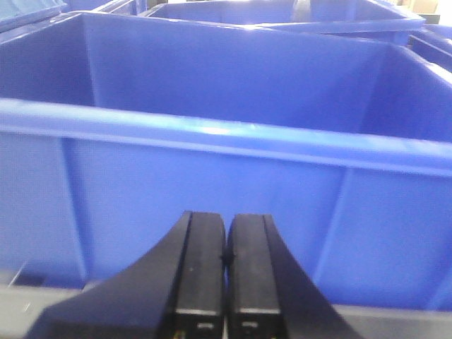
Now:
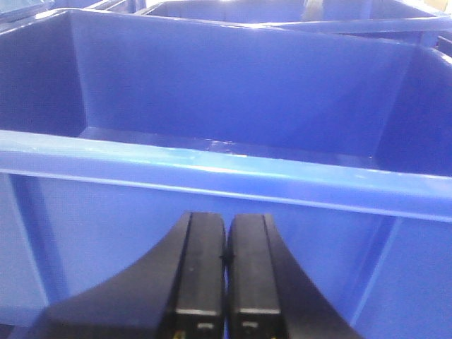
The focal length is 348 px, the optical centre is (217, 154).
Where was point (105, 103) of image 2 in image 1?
[112, 96]
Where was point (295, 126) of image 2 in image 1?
[284, 116]
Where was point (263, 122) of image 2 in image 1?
[256, 113]
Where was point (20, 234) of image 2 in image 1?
[61, 189]
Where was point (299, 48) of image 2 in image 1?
[287, 46]
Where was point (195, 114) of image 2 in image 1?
[194, 105]
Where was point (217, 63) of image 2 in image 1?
[214, 59]
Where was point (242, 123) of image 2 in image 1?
[237, 114]
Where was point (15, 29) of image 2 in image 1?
[38, 30]
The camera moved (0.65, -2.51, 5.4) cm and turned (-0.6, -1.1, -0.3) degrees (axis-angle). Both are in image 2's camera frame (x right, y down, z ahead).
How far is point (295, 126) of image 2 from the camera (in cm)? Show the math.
Same point in image 1: (284, 116)
Lens distortion: small
Without the rotation = (284, 116) rotated by (0.6, 1.1, 0.3) degrees = (291, 113)
Parallax in y = 113 − 126 = -13 px
Pixels from centre = 113 − 154 = -41 px
Depth = (focal length × move down − pixels from centre × move ahead) ÷ parallax = (348 × (-2.51) − (-41) × 5.4) ÷ (-13) = (-873.48 − (-221.4)) ÷ (-13) = -652.08 ÷ (-13) = 50.2 cm
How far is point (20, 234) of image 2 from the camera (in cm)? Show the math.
Same point in image 1: (61, 189)
Lens distortion: small
Without the rotation = (61, 189) rotated by (0.6, 1.1, 0.3) degrees = (69, 184)
Parallax in y = 184 − 234 = -50 px
Pixels from centre = 184 − 154 = 30 px
Depth = (focal length × move down − pixels from centre × move ahead) ÷ parallax = (348 × (-2.51) − 30 × 5.4) ÷ (-50) = (-873.48 − 162) ÷ (-50) = -1035.48 ÷ (-50) = 20.7 cm
